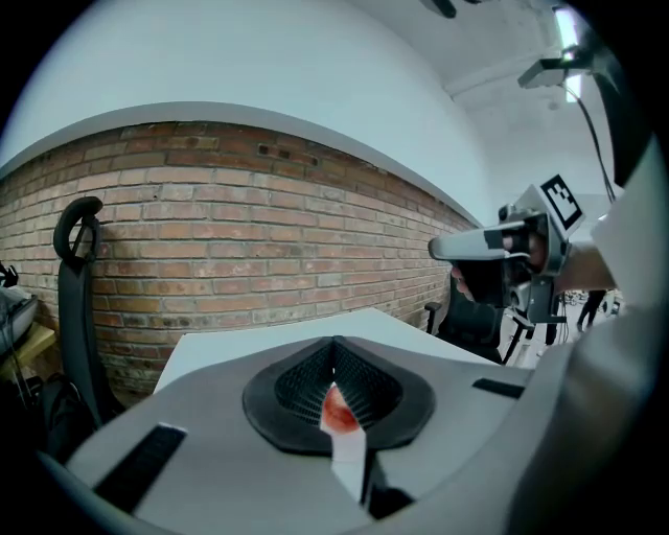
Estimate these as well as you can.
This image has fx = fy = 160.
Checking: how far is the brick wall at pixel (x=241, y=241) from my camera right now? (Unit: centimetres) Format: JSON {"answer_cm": 44.3}
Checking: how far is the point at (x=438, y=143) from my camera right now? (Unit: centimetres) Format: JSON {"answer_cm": 74.2}
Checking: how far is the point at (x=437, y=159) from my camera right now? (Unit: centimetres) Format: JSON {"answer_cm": 73.6}
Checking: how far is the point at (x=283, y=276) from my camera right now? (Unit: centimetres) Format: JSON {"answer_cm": 52.7}
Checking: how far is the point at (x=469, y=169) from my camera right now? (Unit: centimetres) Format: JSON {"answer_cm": 111.6}
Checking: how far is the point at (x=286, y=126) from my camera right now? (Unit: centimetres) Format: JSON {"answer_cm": 38.4}
